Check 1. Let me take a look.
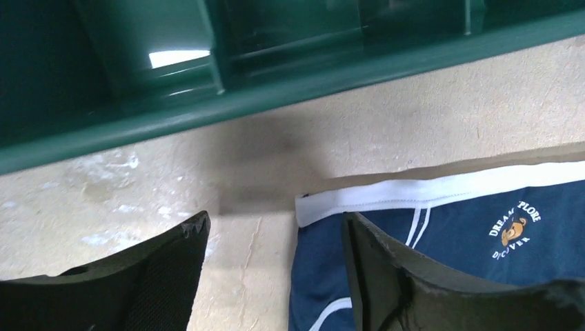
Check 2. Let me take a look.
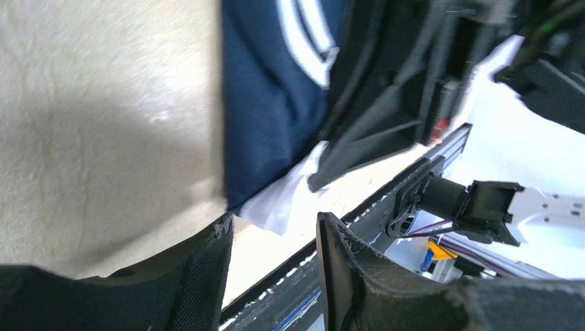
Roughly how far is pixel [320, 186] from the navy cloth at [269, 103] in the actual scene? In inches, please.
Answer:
About 2.6 in
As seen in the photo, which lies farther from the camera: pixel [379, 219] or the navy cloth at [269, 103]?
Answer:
Pixel [379, 219]
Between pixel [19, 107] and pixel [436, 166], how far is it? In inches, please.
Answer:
About 21.7 in
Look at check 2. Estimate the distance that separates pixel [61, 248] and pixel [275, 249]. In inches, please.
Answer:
About 5.8 in
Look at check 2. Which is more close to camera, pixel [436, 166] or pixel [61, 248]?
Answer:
Pixel [61, 248]
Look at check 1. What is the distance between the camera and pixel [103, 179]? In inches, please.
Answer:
About 5.9 in
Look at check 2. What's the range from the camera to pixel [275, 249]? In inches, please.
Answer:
About 9.3 in
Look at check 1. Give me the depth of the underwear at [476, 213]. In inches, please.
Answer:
About 6.8 in
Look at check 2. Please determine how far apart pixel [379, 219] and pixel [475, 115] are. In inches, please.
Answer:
About 17.5 in
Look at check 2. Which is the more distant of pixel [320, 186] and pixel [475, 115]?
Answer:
Pixel [475, 115]
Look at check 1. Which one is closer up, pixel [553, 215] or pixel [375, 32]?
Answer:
Pixel [375, 32]
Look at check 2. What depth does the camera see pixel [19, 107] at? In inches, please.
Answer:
About 3.5 in
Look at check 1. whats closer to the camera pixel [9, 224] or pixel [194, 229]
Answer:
Pixel [194, 229]
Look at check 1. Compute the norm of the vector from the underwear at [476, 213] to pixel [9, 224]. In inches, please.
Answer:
About 10.0 in
